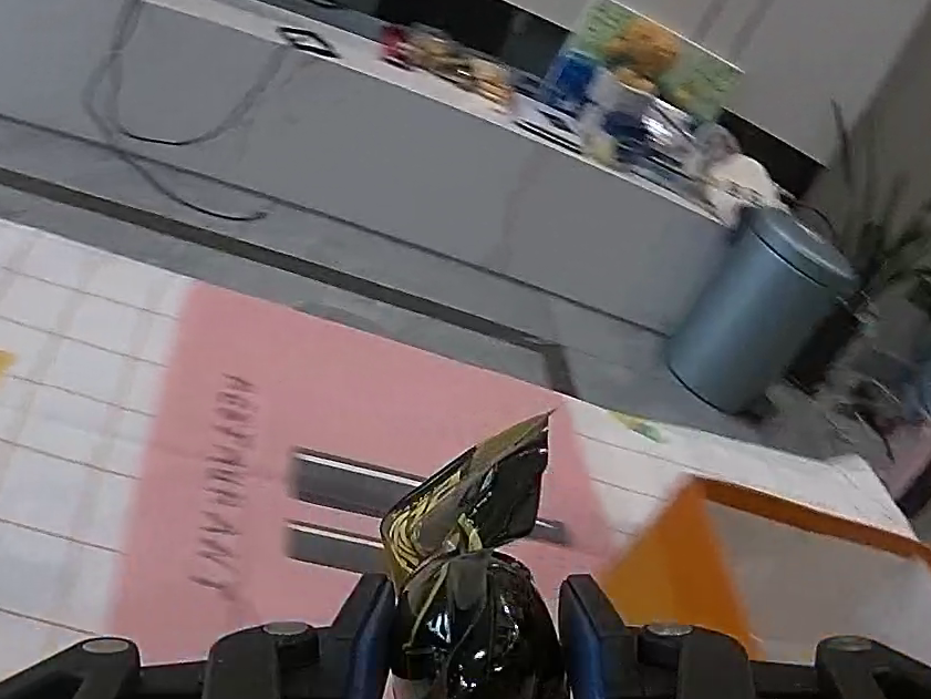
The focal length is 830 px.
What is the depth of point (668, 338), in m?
1.779
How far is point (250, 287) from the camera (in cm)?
127.8
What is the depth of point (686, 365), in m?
1.699
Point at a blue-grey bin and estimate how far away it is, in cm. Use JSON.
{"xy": [780, 276], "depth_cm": 152.5}
